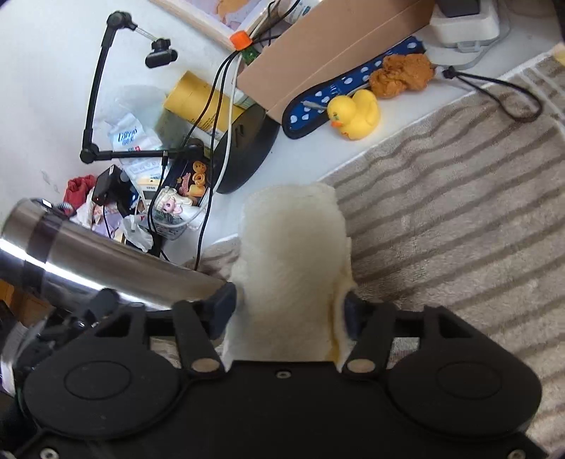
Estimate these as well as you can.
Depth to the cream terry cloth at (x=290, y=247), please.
It's roughly 0.117 meters from the lens.
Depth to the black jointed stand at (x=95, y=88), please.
It's roughly 0.274 meters from the lens.
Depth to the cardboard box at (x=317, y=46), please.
It's roughly 0.245 meters from the lens.
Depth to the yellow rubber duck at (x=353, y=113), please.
It's roughly 0.200 meters from the lens.
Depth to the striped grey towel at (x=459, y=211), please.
It's roughly 0.125 meters from the lens.
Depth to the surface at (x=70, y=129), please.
It's roughly 0.507 meters from the lens.
